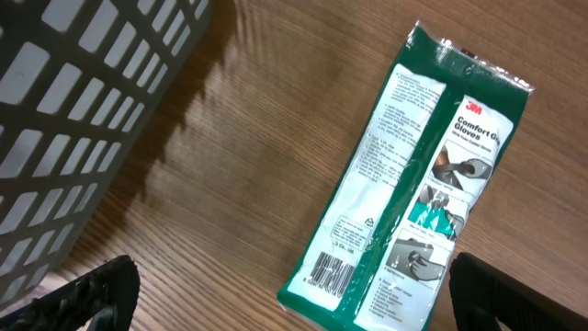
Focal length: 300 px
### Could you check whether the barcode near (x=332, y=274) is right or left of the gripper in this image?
right

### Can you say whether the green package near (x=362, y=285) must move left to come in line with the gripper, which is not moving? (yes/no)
yes

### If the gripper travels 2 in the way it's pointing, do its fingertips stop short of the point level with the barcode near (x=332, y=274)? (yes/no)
yes

